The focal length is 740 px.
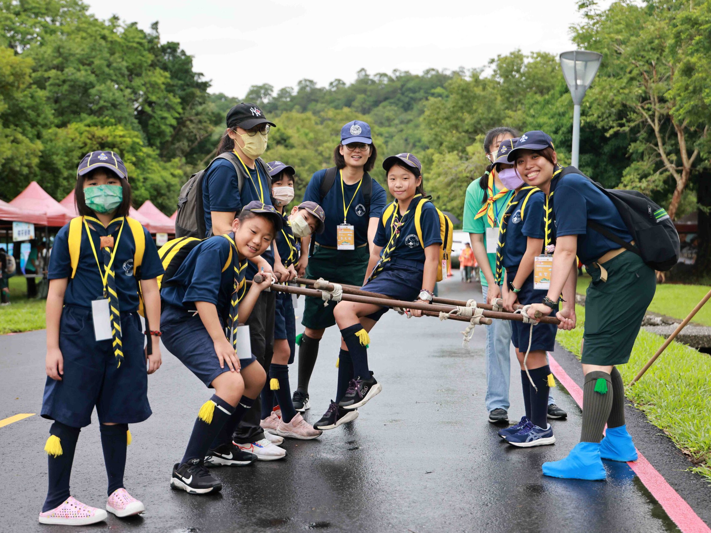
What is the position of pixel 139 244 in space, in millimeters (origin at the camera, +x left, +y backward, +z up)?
(1137, -3936, 117)

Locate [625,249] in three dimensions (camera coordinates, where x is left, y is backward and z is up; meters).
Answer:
(-1.64, -4.49, 0.10)

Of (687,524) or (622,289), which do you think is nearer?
(687,524)

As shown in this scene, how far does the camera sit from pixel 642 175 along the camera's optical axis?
29215mm

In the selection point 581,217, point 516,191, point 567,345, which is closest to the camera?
point 581,217

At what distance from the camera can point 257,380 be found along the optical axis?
447cm

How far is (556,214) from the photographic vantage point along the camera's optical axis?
4521 mm

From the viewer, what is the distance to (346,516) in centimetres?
386

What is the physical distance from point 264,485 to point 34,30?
152 feet

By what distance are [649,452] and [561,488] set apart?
1090 mm

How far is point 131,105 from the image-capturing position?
4411 cm

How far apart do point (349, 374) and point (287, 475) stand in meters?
1.16

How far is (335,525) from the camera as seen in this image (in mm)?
3736

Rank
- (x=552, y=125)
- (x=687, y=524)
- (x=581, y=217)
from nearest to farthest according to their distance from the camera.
(x=687, y=524)
(x=581, y=217)
(x=552, y=125)

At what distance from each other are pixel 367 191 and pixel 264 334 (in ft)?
5.34

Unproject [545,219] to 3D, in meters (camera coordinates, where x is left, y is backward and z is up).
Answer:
(-1.29, -5.02, 0.32)

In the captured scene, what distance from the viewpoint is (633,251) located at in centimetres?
447

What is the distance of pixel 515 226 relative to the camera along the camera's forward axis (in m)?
5.30

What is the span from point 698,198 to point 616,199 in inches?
1193

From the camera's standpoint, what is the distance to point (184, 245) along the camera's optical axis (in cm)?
439

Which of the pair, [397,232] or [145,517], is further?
[397,232]

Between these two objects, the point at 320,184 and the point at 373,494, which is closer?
the point at 373,494

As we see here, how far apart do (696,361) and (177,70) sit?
171 ft
